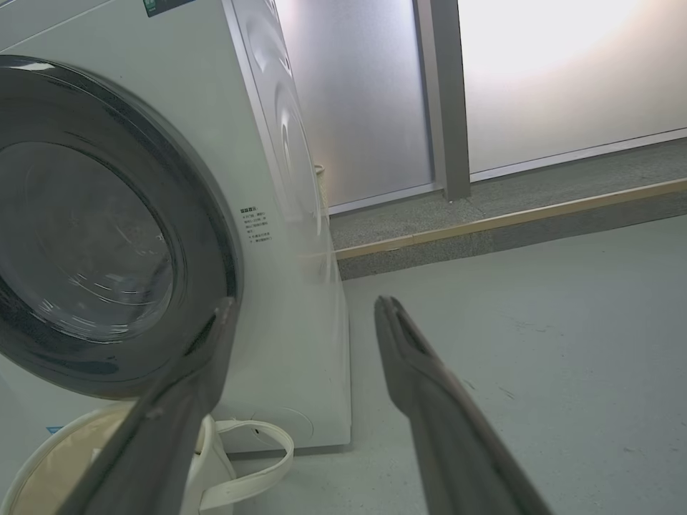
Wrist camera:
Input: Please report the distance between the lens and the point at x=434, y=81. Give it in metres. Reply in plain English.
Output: The point at x=434, y=81 sits 1.19 metres from the camera.
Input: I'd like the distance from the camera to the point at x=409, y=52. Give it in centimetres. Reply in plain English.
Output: The distance between the lens and the point at x=409, y=52 is 121 centimetres.
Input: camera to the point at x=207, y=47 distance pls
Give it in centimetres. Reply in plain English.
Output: Seen from the camera, the point at x=207, y=47 lies at a depth of 35 centimetres.
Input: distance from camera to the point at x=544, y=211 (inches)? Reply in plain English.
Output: From the lens, the point at x=544, y=211 is about 45 inches away.
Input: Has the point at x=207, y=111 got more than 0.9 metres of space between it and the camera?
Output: no
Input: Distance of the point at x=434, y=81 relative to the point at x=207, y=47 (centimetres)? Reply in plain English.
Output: The distance separating the point at x=207, y=47 and the point at x=434, y=81 is roughly 102 centimetres.
